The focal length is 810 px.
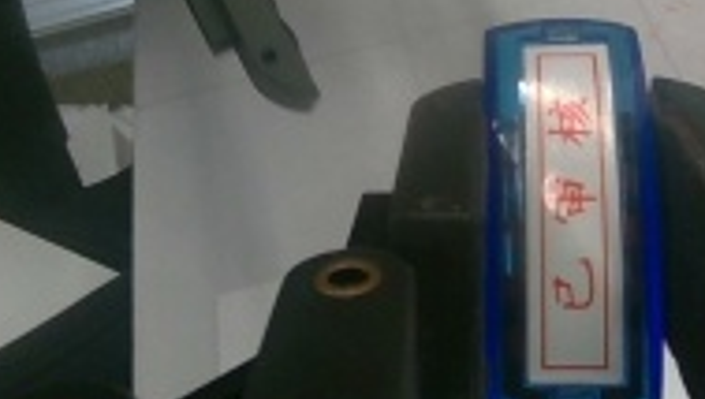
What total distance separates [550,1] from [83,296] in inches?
8.22

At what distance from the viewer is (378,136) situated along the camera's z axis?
0.293 meters

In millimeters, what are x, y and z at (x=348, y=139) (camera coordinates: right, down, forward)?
(-1, -22, 296)

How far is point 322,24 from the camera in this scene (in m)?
0.328

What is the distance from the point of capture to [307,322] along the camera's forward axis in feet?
0.224

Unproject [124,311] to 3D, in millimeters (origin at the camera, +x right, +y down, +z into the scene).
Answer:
(-80, 39, 318)

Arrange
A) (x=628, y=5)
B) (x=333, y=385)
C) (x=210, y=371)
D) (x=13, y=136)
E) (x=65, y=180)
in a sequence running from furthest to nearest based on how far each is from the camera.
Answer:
(x=65, y=180)
(x=13, y=136)
(x=628, y=5)
(x=210, y=371)
(x=333, y=385)

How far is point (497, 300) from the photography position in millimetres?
87

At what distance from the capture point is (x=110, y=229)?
369mm

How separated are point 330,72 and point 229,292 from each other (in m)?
0.092

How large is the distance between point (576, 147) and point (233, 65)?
255 millimetres

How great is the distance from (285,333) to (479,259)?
0.020 m

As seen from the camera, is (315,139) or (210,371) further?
(315,139)

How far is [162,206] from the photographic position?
11.78 inches

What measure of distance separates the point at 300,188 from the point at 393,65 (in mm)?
61

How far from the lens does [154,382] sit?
0.266 meters

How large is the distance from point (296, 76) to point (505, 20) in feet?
0.569

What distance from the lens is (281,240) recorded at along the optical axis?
11.05 inches

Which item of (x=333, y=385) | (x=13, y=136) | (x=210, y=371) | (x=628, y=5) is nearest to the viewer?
(x=333, y=385)

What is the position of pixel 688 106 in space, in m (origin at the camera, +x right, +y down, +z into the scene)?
(0.039, -0.011, 0.089)

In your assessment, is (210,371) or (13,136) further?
(13,136)

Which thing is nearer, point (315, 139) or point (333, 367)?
point (333, 367)

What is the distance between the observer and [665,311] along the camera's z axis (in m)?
0.086
